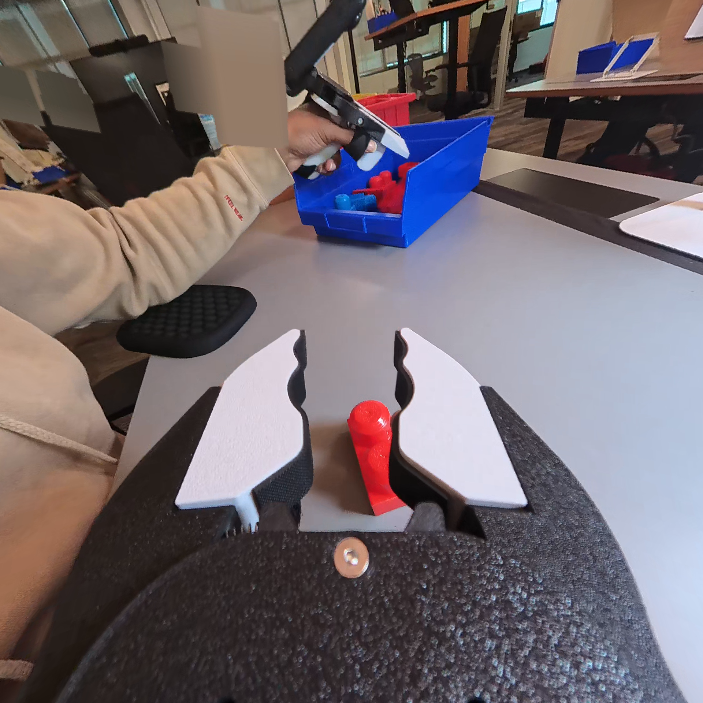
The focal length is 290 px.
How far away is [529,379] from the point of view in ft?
0.77

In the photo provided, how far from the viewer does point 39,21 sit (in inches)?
162.56

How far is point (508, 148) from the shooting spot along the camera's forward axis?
10.580ft

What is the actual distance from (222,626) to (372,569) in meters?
0.02

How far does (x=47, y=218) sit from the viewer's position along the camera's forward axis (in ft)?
0.97

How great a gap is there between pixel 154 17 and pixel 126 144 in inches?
243.55

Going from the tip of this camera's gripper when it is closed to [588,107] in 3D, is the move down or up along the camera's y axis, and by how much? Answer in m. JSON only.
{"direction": "up", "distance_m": 1.252}

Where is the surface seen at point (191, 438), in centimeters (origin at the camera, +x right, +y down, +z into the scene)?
(-4.1, 2.2, 7.6)

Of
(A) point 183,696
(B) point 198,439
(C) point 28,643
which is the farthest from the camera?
(C) point 28,643

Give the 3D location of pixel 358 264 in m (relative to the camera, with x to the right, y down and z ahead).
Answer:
(0.010, -0.125, 0.425)

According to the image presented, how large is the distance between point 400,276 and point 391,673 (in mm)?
373

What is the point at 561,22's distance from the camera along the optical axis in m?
3.56

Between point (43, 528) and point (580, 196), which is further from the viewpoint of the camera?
point (580, 196)

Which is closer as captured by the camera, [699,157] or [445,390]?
[445,390]

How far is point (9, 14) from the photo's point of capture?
399.6 centimetres

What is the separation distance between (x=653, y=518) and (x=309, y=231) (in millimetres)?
557

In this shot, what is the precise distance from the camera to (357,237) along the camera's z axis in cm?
46.5

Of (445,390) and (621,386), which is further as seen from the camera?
(621,386)

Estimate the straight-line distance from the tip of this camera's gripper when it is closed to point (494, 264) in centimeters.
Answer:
29.4

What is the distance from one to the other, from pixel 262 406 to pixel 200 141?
12.879 feet

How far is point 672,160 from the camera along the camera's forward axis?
1.46m

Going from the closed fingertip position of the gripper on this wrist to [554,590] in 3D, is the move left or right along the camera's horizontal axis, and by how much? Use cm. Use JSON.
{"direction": "right", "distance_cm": 3.2}

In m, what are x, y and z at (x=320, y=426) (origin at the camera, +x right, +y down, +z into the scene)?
(-0.025, 0.061, 0.240)

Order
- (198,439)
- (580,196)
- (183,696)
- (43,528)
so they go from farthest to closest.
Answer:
(580,196) > (43,528) > (198,439) > (183,696)

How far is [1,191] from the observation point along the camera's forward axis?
0.29 m

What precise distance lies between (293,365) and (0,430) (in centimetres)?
22.1

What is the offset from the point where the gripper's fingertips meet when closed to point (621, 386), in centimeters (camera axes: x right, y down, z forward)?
(19.8, 3.4, 7.2)
